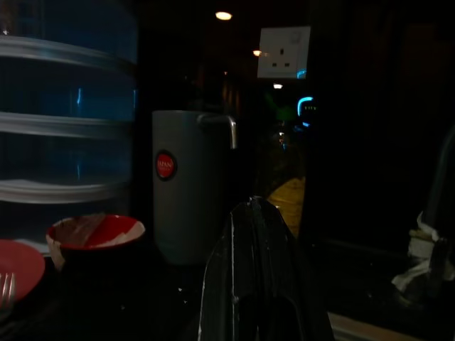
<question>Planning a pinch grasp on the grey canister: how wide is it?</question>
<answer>11.2 cm or so.</answer>
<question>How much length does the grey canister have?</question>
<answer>Probably 24.0 cm.</answer>
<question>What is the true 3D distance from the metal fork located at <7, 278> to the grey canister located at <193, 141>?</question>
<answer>About 29.6 cm apart.</answer>
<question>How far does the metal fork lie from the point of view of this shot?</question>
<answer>Maybe 36.0 cm.</answer>
